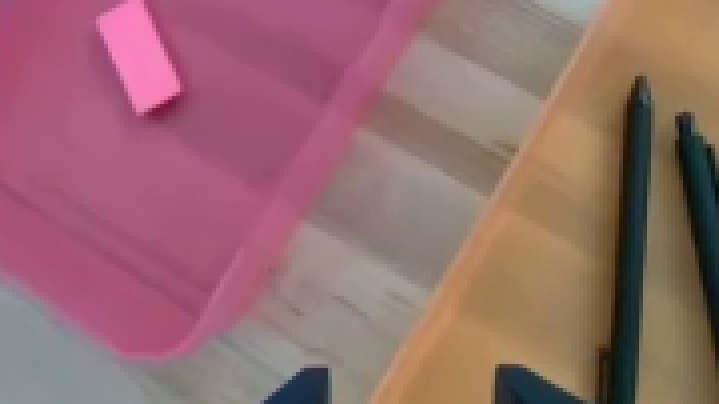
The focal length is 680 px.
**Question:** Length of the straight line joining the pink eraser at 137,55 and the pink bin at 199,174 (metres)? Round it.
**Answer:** 0.06 m

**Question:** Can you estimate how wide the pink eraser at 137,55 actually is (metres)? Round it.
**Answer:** 0.02 m

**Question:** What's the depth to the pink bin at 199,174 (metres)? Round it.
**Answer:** 0.29 m

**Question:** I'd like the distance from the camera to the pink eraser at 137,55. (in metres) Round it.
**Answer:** 0.28 m

